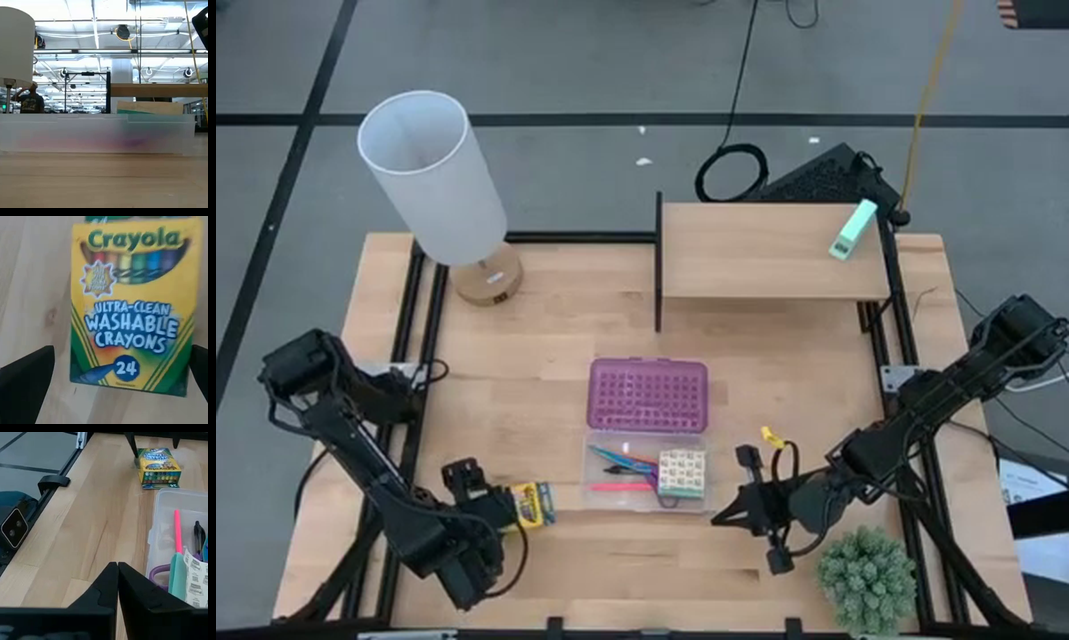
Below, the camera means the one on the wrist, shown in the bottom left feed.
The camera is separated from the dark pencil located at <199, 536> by 26.8 centimetres.
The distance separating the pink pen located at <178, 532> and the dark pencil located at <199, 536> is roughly 2.8 centimetres.
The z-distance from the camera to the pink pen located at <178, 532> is 27.9 centimetres.
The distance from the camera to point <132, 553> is 26.3 centimetres.
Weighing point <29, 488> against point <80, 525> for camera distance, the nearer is point <80, 525>.
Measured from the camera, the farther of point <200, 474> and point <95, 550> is point <200, 474>.
